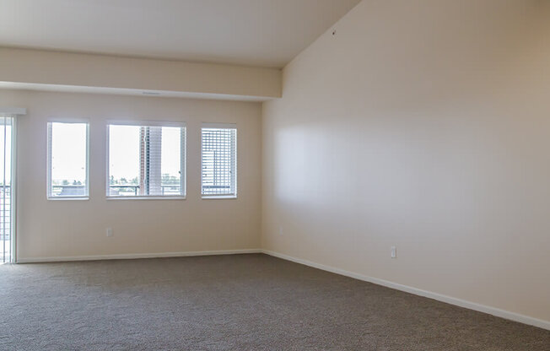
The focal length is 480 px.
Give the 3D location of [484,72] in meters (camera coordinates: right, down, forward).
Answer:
(1.80, -0.88, 4.12)

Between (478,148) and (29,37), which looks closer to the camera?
(478,148)

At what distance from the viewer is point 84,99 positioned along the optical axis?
7094mm

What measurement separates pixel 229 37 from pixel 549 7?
3.80 metres

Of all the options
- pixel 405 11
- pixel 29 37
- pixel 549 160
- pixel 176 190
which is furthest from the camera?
pixel 176 190

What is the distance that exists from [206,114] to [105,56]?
174 cm

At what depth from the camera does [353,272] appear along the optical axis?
571 cm

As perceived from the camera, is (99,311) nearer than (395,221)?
Yes

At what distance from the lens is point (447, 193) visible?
4.48 metres

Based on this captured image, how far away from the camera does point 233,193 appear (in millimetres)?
7867

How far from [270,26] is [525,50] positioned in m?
3.17

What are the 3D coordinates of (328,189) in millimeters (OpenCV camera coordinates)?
(692, 180, 6219)

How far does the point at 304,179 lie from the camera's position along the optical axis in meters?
6.76

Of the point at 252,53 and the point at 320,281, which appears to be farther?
the point at 252,53

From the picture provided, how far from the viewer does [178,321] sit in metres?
3.94

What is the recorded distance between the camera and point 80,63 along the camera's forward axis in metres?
6.53

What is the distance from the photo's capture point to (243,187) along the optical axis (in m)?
7.85

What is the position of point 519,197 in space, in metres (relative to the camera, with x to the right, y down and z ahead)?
(1.95, 0.17, 3.84)

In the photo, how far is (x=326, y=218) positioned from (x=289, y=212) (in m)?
0.98

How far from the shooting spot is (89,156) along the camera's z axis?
7.15 meters

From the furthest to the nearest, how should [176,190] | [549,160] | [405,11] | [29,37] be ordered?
[176,190]
[29,37]
[405,11]
[549,160]

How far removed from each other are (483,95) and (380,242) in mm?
1956

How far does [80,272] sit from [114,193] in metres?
1.52
